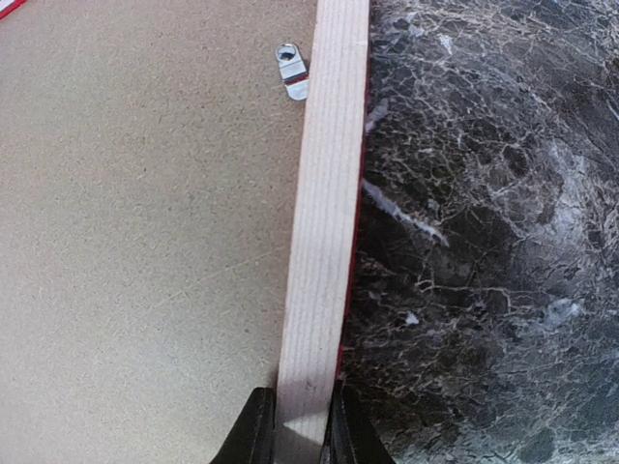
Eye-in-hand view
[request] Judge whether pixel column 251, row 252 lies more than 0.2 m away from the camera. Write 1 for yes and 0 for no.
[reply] 0
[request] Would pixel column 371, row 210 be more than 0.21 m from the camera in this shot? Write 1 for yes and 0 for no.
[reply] 0
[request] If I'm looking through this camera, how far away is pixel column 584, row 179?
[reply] Around 0.084 m
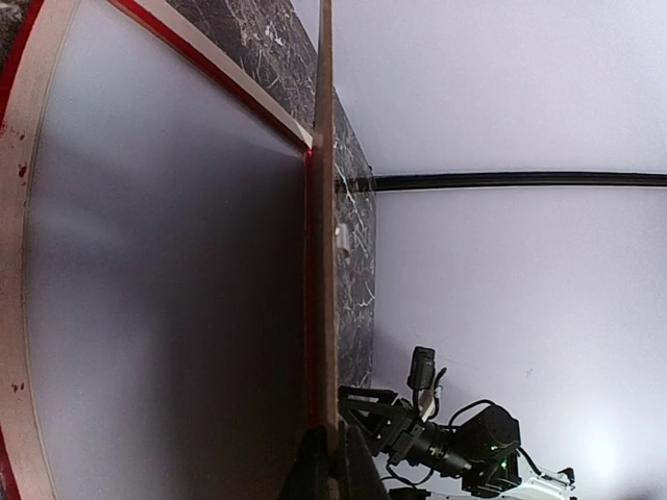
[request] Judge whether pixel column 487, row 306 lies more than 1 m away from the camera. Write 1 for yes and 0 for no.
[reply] 0
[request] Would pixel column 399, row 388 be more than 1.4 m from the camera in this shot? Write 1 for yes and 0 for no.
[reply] 0
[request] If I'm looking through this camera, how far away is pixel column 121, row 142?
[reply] Around 0.158 m
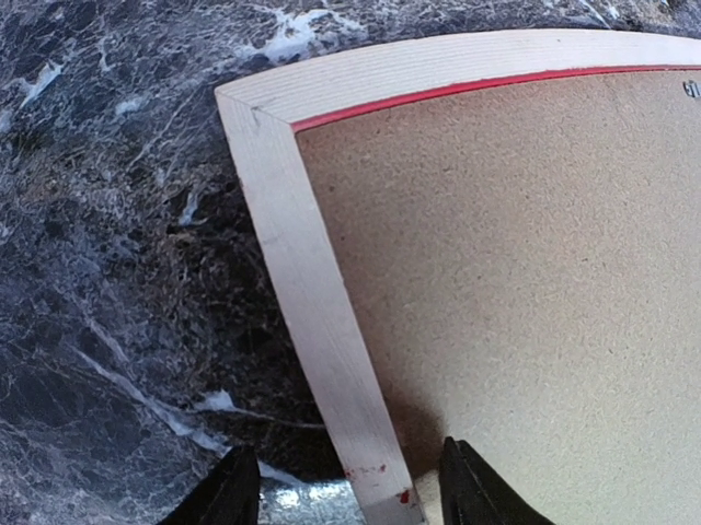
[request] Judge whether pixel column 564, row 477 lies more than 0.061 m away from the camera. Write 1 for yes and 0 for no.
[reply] 1
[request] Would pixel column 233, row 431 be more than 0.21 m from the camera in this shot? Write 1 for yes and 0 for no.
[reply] 0
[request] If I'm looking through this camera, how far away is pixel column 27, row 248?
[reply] Around 0.091 m
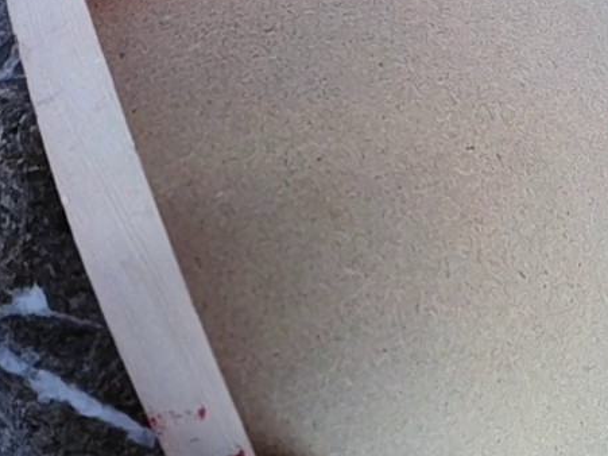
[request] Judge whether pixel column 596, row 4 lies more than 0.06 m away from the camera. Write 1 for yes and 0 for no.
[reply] 1
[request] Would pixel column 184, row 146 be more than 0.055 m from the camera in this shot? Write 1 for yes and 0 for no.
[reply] 1
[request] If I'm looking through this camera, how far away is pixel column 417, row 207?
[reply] Around 0.103 m
